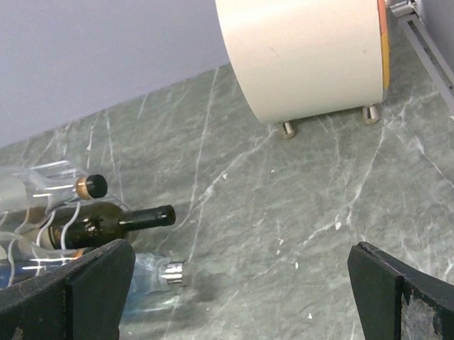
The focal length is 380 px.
The wine bottle @ (1,199) sits 443 millimetres from the gripper's fingertips.
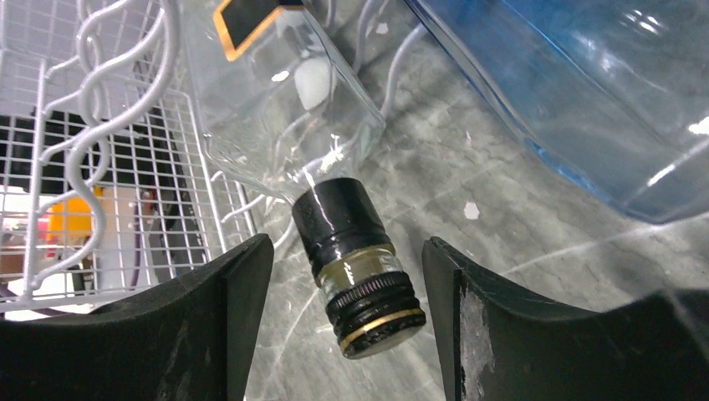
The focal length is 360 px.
The blue bottle @ (587,68) sits 107 millimetres from the gripper's fingertips.
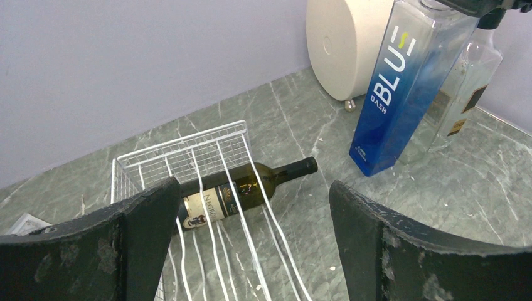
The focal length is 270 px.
The wine bottle @ (220,202) sits 279 millimetres from the gripper's fingertips.
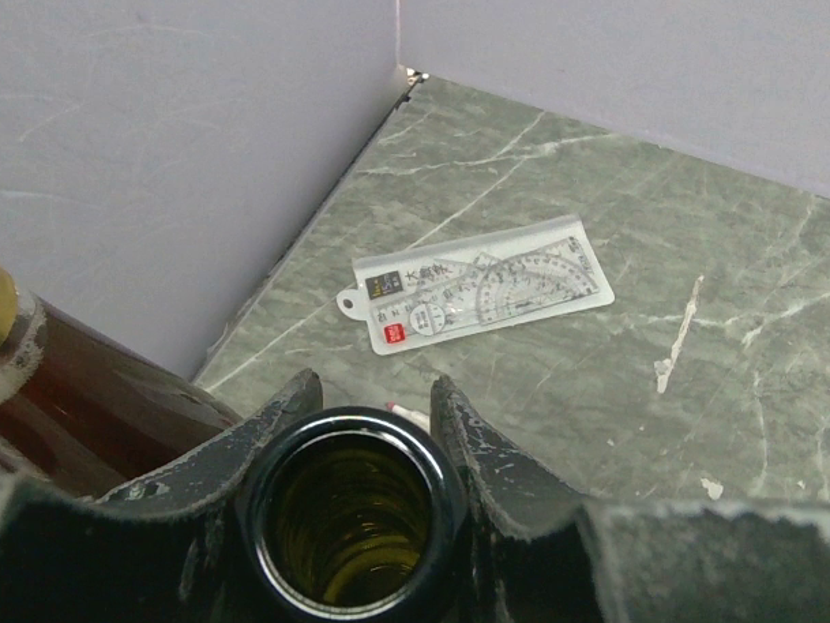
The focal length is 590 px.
The wine bottle @ (57,408) sits 73 millimetres from the gripper's fingertips.
